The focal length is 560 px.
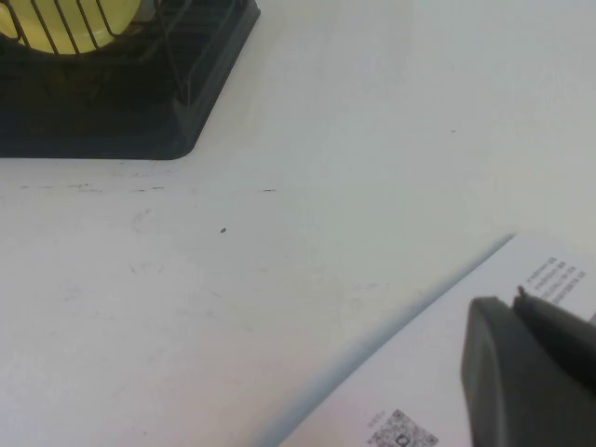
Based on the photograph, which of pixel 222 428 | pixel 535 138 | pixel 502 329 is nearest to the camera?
pixel 502 329

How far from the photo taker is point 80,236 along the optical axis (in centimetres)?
35.3

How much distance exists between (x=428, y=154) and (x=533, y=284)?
130mm

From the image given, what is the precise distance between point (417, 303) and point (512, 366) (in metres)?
0.202

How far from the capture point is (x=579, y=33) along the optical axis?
498 mm

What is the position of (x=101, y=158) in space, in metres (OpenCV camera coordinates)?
(-0.139, -0.053, 0.418)

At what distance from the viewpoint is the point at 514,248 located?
30.6 centimetres

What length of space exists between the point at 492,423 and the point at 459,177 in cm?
28.0

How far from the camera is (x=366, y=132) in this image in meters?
0.412

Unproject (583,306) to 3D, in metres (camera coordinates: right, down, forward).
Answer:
(0.139, 0.037, 0.270)

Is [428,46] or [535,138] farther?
[428,46]

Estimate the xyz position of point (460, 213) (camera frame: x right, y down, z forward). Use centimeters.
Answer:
(10.0, -0.9, 33.3)

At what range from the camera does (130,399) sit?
260mm

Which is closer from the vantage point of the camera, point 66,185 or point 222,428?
point 222,428

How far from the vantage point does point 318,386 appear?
10.00 inches

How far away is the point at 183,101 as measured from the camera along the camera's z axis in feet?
1.323

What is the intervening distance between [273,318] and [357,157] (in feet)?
0.490

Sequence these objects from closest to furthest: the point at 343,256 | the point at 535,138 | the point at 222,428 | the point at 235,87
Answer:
the point at 222,428, the point at 343,256, the point at 535,138, the point at 235,87

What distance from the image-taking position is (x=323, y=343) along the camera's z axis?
0.891ft

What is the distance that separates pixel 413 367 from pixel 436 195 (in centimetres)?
13.1

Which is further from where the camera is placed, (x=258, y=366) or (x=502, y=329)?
(x=258, y=366)

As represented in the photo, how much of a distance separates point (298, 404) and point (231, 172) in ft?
0.619

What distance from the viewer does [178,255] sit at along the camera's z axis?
1.082ft
